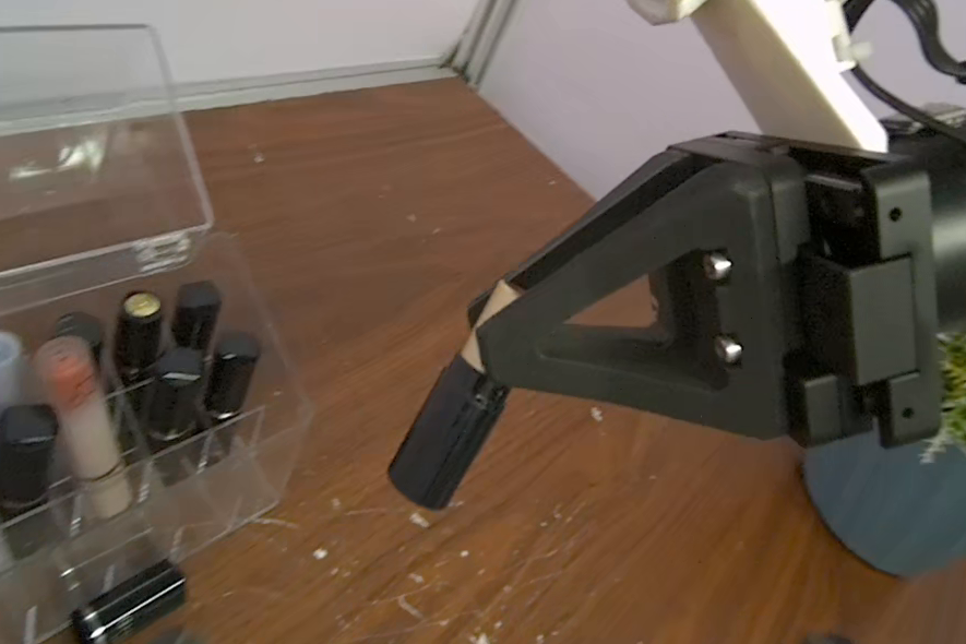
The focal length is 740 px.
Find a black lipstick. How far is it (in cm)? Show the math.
Location: (449, 444)
Edges: (410, 501), (482, 373)
Size in the image = sqrt((482 - 410)^2 + (501 - 373)^2) = 147 px
Actual size: about 4.1 cm
Depth = focal length * actual size / size in the image = 740 * 4.1 / 147 = 20.6 cm
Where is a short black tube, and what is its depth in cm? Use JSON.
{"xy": [129, 607], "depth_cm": 30.5}
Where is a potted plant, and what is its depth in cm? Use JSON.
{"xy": [919, 508], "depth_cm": 47.0}
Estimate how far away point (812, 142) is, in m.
0.189
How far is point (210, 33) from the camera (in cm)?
59.3
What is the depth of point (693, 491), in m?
0.500
